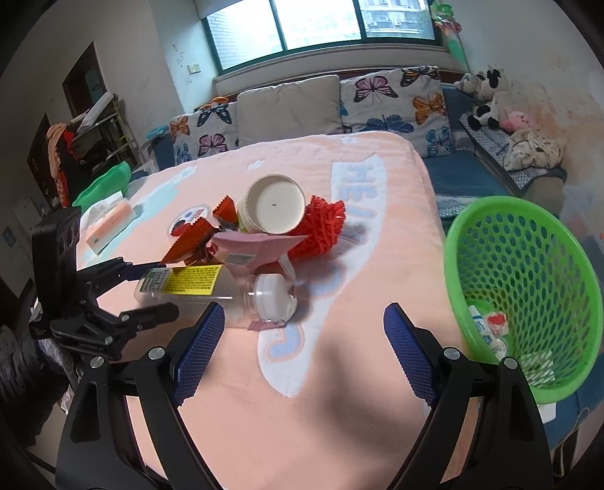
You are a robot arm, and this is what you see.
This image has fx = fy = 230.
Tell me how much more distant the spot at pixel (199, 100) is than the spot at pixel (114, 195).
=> 104.3 cm.
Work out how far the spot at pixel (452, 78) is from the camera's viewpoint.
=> 93.3 cm.
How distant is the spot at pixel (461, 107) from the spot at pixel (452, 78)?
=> 28.0 cm.
